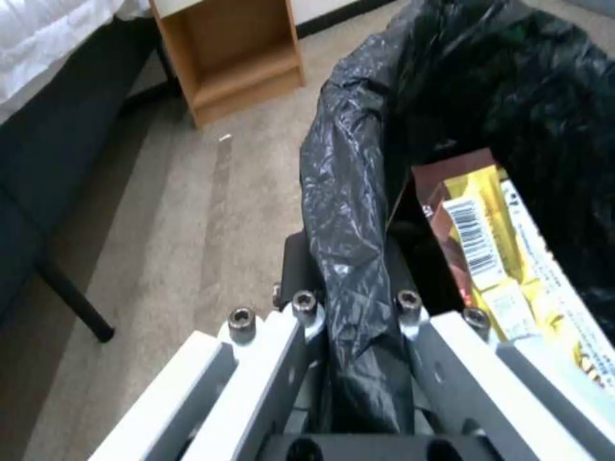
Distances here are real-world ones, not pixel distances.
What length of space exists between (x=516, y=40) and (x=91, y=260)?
36.01 inches

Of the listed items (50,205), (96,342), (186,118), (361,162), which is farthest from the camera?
(186,118)

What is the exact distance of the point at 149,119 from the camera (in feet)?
4.151

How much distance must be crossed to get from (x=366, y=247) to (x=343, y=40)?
4.242ft

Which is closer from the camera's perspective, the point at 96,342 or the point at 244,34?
the point at 96,342

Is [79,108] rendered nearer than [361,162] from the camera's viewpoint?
No

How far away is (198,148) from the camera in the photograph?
1007 mm

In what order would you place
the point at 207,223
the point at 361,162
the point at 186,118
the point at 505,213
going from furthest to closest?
the point at 186,118 → the point at 207,223 → the point at 505,213 → the point at 361,162

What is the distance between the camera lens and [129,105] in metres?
1.384

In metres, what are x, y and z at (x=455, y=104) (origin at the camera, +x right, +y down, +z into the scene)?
(0.085, -0.053, 0.176)

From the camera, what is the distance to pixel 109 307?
67.0 cm

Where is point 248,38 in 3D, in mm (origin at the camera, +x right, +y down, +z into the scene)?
(-226, -566, 1243)

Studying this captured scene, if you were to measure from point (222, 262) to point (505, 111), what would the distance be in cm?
57.7

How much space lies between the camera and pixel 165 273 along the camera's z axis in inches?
27.14

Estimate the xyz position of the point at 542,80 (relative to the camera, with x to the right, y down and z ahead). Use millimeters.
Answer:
(130, -60, 170)

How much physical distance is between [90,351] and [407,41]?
710 millimetres

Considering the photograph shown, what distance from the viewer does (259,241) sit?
68.0 centimetres

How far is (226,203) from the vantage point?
31.17 inches

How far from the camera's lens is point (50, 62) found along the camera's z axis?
55.2 centimetres

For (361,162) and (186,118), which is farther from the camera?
(186,118)

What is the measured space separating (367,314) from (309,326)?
1.8cm

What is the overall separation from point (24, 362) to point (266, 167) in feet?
2.001

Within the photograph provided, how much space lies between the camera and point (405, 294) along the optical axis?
9.5 cm
